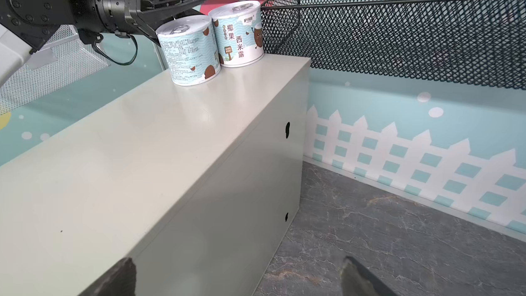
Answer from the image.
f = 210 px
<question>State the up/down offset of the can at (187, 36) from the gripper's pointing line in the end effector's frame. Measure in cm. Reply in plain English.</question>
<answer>Target offset 9.0 centimetres up.</answer>
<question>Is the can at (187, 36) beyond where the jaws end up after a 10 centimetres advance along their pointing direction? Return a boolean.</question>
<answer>true</answer>
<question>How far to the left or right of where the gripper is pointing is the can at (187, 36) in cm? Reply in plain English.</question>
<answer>Something like 5.9 centimetres left.</answer>
